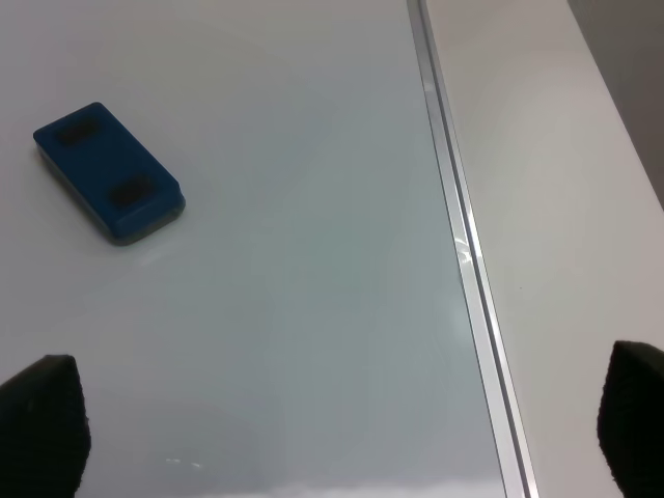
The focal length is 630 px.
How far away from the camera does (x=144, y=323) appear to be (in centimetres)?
39.0

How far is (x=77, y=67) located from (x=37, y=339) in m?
0.257

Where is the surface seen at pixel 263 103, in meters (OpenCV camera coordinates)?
(-0.058, -0.119, 0.516)

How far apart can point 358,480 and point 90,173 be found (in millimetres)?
262

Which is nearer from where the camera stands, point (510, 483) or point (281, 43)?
point (510, 483)

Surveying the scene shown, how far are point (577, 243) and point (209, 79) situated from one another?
31.8 cm

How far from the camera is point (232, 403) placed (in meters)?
0.362

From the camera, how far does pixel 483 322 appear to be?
1.321ft

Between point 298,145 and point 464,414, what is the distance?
0.780 feet

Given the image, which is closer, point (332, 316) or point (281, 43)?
point (332, 316)

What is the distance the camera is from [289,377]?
0.373m

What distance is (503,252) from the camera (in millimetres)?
436

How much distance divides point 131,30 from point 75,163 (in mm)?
190

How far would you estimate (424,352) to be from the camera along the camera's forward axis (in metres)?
0.388

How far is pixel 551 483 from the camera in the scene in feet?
1.127

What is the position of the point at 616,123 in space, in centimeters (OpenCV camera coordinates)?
(23.0, -10.3, 52.0)

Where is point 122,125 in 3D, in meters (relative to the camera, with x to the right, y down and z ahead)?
(-0.164, -0.097, 0.495)

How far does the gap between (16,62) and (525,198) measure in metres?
0.427

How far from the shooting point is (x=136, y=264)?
0.416 m

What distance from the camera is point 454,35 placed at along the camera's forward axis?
58.1 cm
